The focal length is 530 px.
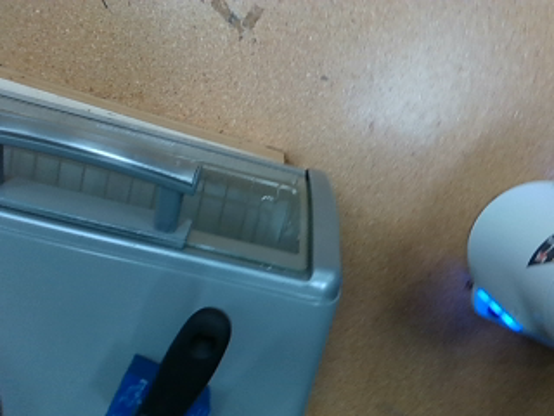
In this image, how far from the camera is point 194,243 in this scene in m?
0.311

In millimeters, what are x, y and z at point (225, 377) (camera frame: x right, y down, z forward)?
(-37, 104, 325)

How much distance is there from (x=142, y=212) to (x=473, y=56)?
365mm

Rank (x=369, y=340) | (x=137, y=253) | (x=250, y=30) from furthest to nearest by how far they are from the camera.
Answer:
(x=369, y=340) → (x=250, y=30) → (x=137, y=253)

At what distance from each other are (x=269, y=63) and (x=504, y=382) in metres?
0.444

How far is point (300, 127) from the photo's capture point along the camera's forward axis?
0.530m

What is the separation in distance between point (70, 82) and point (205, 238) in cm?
29.0

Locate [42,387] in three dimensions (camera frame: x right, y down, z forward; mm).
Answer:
(-147, 109, 322)

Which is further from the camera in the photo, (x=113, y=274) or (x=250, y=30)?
(x=250, y=30)

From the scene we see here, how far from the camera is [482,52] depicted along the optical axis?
0.515 m

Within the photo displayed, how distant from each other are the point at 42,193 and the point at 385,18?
0.351 metres

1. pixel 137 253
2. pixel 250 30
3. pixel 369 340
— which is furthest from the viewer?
pixel 369 340

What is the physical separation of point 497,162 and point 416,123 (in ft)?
0.308

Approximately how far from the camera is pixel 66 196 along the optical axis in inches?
12.30

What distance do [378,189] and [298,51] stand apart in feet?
0.528

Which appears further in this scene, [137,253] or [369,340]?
[369,340]

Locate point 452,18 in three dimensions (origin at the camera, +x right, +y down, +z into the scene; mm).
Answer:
(158, -179, 506)

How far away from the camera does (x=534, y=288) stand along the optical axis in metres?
0.458

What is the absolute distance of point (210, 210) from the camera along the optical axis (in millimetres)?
420

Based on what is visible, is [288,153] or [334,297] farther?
[288,153]

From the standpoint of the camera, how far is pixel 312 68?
516mm

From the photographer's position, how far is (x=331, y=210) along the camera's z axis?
381mm

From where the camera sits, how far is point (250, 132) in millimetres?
531
